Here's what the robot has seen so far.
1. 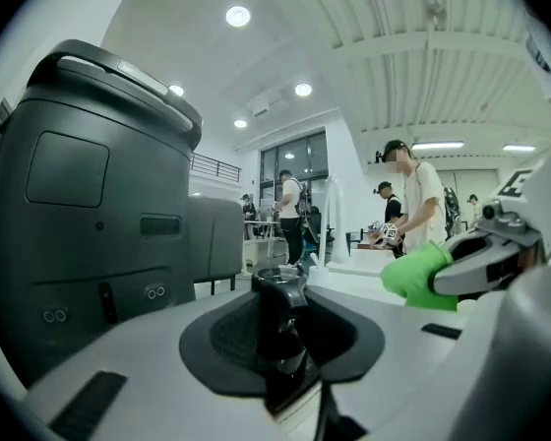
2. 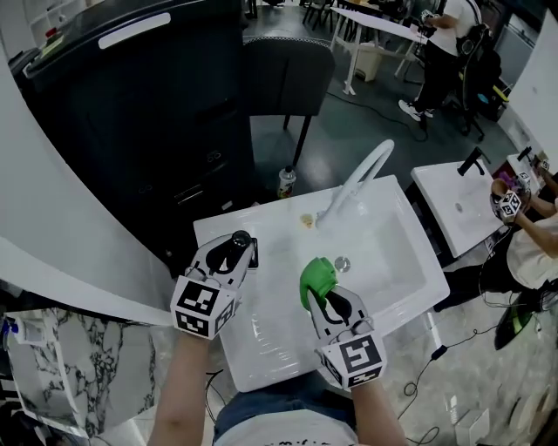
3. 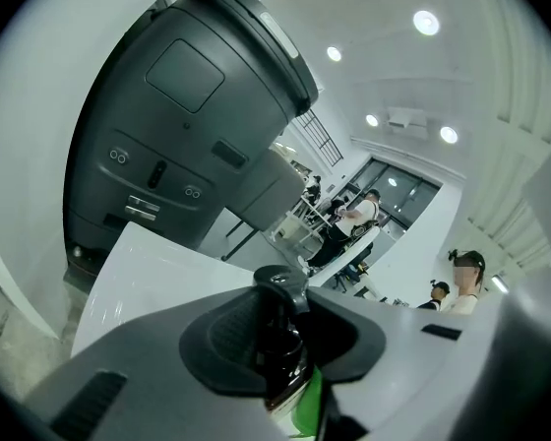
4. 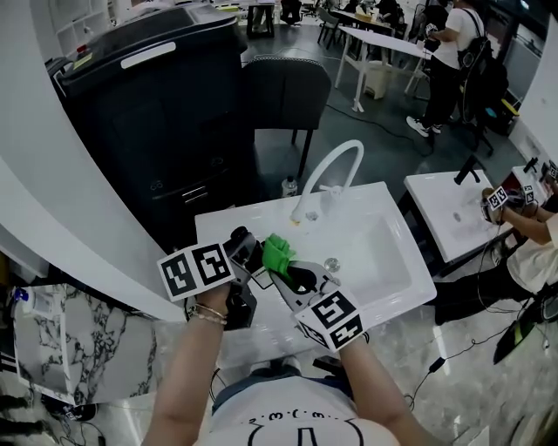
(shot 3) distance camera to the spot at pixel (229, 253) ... 3.5 feet
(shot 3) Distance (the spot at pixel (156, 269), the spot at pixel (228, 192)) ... 1.1 feet
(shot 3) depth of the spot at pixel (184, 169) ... 1.2 feet
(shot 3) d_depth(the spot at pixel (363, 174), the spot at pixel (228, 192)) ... 15.5 feet
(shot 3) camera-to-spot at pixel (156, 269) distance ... 0.8 feet
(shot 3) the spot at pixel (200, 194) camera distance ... 1.4 feet
